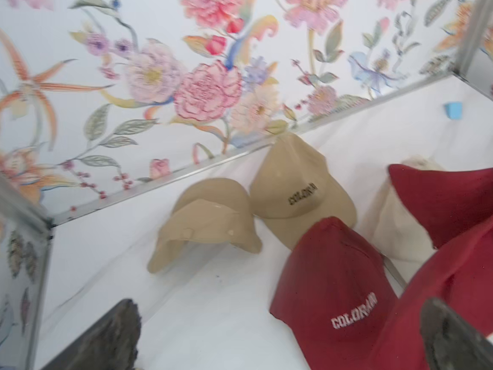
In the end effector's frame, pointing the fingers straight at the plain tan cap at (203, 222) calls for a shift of 5.1 inches to the left and 8.8 inches down.
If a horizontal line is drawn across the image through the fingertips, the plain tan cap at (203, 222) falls above it.
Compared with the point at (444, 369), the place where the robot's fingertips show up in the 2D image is higher.
